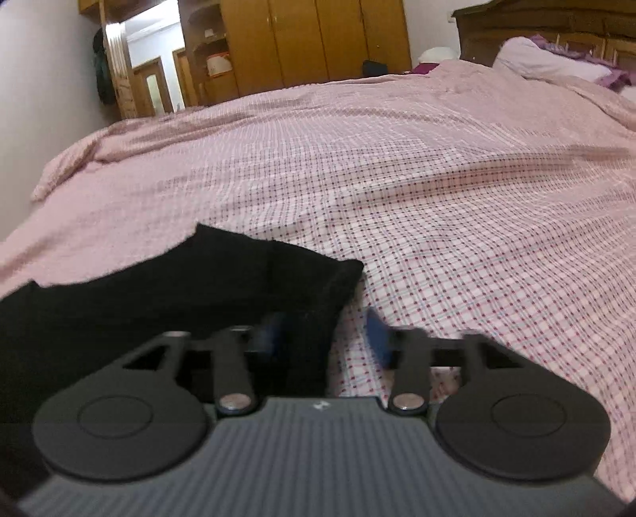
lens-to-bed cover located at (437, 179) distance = 10.1in.
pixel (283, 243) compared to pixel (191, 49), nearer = Pixel (283, 243).
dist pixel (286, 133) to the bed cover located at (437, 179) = 13.9in.
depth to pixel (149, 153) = 28.0in.
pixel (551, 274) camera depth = 5.9in.
